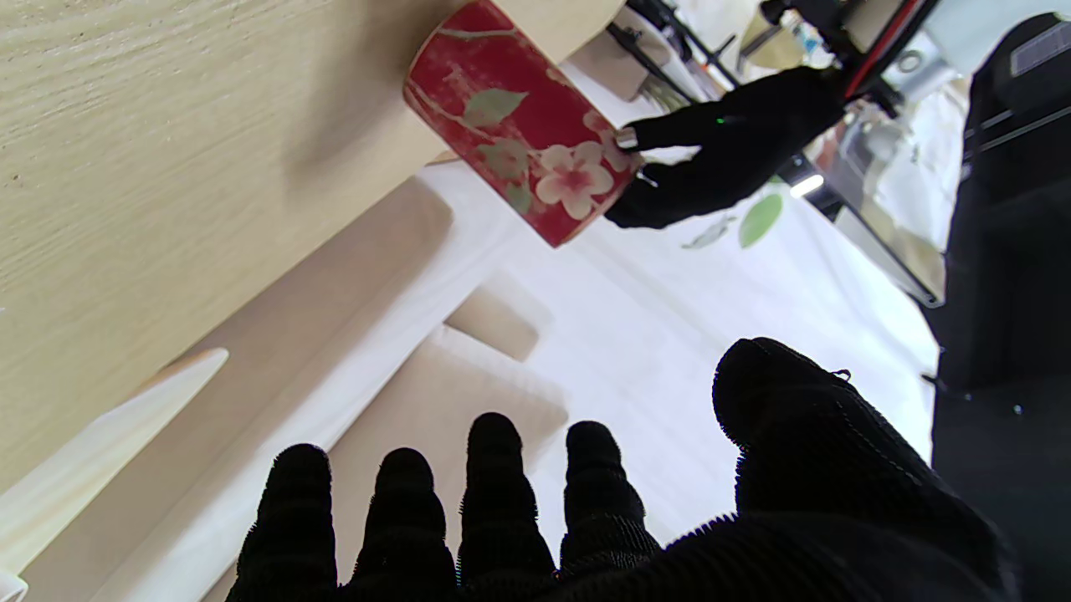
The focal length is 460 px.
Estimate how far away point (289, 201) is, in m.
0.376
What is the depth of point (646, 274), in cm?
80.7
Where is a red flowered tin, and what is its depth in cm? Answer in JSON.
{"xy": [489, 93], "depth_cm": 31.1}
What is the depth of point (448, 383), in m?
0.587
